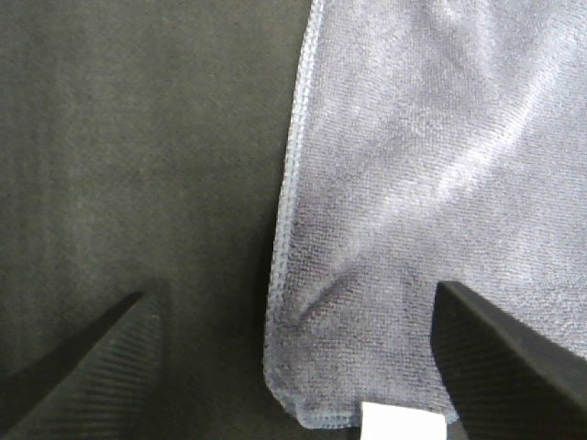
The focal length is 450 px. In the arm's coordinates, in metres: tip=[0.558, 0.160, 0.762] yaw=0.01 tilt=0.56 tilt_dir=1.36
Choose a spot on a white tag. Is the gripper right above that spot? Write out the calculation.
White tag: pixel (403, 421)
Going straight down, the gripper lands at: (277, 311)
Gap right in the picture ≈ 0.042 m
Gap up in the picture ≈ -0.034 m
Picture right, in the arm's axes = (cos(yaw), sin(yaw)) = (cos(0.01), sin(0.01)) = (1.000, 0.010)
Picture up, in the arm's axes = (-sin(yaw), cos(yaw)) = (-0.010, 1.000)
Move = gap right × picture right + gap up × picture up = 0.042 × (1.000, 0.010) + (-0.034) × (-0.010, 1.000) = (0.042, -0.034) m
Target = tip + move = (0.558, 0.160) + (0.042, -0.034) = (0.600, 0.126) m
Length of the move = √(0.042² + (-0.034)²) = 0.054 m
Lined up (within 0.02 m)? 0.054 ≥ 0.02, so no
